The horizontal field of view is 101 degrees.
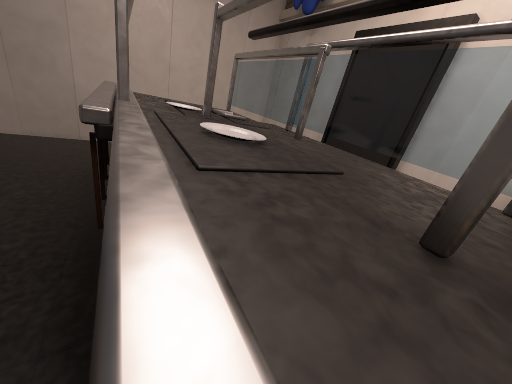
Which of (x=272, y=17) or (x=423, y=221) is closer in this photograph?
(x=423, y=221)

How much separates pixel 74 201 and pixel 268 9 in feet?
13.44

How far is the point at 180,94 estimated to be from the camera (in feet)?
11.60

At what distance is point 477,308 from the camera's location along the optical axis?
28.8 cm

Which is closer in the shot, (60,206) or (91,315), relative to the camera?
(91,315)

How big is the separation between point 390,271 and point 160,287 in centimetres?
32.9

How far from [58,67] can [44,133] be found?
3.004 ft

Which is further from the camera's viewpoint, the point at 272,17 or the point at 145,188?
the point at 272,17

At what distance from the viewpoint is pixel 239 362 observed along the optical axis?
0.11m

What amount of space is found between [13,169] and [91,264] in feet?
5.49

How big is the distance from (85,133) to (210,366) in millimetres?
4083

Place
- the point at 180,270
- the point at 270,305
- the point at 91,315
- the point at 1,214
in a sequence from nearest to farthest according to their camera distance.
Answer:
the point at 180,270 → the point at 270,305 → the point at 91,315 → the point at 1,214

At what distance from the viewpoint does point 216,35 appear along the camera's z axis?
4.190 ft

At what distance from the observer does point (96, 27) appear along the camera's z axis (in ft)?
8.93

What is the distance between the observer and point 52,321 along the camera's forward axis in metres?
0.97

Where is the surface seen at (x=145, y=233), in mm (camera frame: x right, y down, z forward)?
(-99, 37, 189)

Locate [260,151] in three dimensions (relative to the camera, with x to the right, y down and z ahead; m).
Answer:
(0.017, -0.156, 0.808)

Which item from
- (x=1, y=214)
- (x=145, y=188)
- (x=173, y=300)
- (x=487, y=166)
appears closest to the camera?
(x=173, y=300)

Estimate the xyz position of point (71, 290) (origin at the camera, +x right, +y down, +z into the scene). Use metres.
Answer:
(-0.979, 0.523, 1.113)

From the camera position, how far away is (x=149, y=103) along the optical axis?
148.0cm

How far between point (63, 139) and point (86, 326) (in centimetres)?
315.4

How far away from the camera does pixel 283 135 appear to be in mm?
1533

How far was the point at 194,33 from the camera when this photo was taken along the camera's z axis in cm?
325.4
